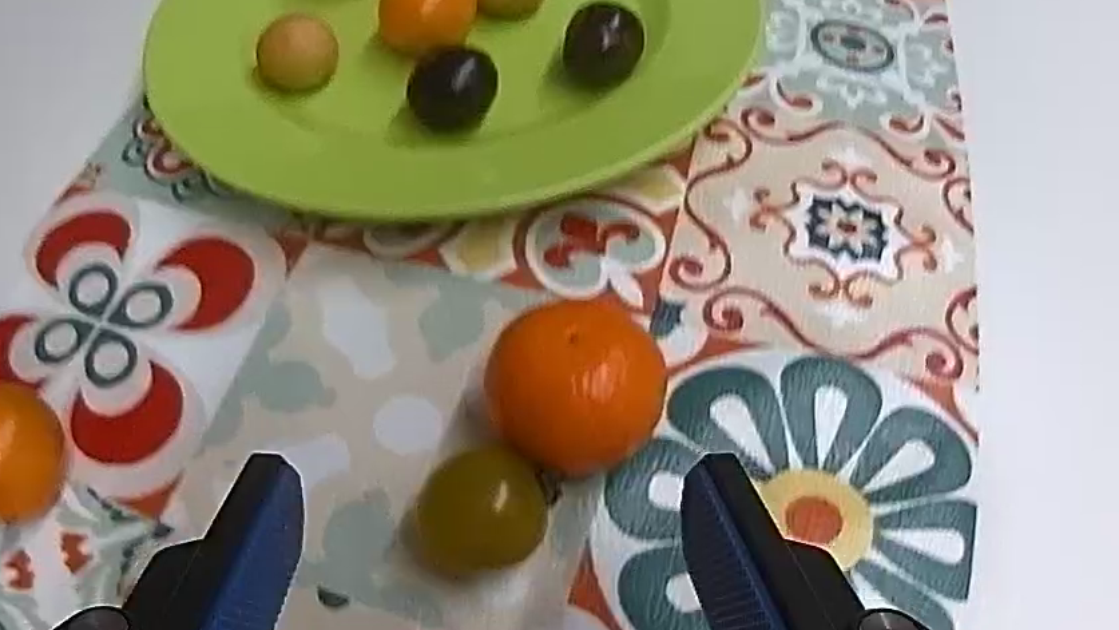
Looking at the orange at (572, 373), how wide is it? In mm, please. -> 38 millimetres
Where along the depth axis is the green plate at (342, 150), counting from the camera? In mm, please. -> 239 millimetres
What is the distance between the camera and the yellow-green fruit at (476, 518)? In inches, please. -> 6.3 inches
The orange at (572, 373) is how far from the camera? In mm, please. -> 167 millimetres
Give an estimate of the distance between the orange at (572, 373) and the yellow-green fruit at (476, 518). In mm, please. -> 35 millimetres
